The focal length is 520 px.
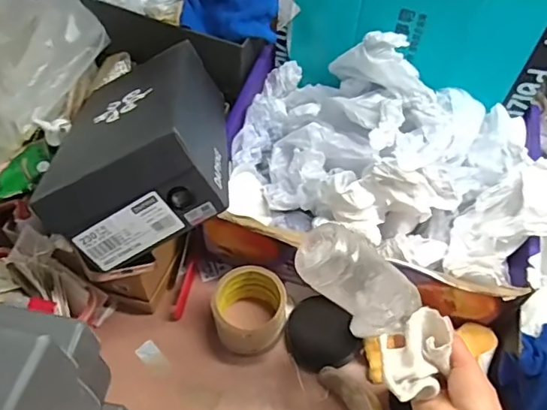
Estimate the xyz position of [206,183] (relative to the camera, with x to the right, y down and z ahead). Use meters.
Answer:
(-0.064, -0.020, 0.493)

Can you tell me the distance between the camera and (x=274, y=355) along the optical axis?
2.172ft

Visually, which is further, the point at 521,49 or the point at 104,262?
the point at 521,49

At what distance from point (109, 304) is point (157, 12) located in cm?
40.7

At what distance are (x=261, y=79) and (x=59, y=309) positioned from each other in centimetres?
41.4

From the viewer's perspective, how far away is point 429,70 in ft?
2.272

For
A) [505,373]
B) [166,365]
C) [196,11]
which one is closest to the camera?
[505,373]

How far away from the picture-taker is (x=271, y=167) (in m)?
0.705

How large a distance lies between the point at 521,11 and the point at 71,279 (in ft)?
2.021

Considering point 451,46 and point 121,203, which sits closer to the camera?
point 121,203

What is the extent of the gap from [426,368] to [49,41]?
57.5 centimetres

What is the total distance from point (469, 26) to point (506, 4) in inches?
1.88

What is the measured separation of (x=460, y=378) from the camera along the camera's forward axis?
17.76 inches

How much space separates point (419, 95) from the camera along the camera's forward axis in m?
0.659

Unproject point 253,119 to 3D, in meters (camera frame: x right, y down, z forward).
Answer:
(-0.027, -0.117, 0.705)

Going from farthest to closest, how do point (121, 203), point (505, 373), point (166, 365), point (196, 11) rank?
point (196, 11)
point (166, 365)
point (505, 373)
point (121, 203)

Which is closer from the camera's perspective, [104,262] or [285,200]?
[104,262]

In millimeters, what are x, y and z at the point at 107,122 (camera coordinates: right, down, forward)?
(-185, -92, 581)

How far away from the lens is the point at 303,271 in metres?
0.468

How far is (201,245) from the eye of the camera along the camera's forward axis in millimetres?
719

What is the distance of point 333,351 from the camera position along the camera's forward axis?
642mm

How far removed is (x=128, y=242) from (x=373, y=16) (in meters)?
0.419

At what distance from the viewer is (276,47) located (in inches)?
30.01
